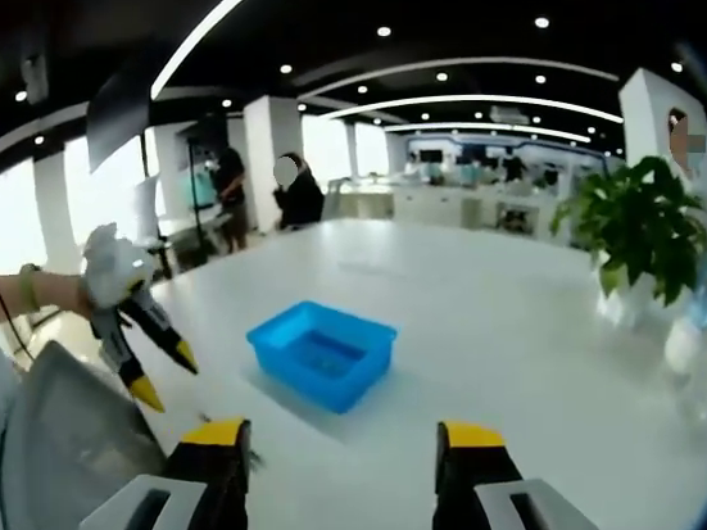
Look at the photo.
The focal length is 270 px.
Guess how far the point at (467, 404) is from the lens. Report lengths in centimetres. Round it. Answer in JSON.
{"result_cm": 27}
Which is the more distant of the point at (216, 104) and the point at (290, 302)? Answer in JSON.
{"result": "point at (216, 104)"}
For this image, determine the depth of the point at (565, 298). Report lengths in centimetres. Round it. Answer in JSON.
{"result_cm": 47}
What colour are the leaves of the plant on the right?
The leaves of the plant are green.
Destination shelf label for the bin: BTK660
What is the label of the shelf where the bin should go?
Shelf label BTK660
What's nearer the camera in this picture, the container at (321, 350) or the point at (261, 87)? Answer in JSON.
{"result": "container at (321, 350)"}
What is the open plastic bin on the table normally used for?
It is normally used for holding or storing small items.
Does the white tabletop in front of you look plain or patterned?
The white tabletop looks plain, with no pattern on it.
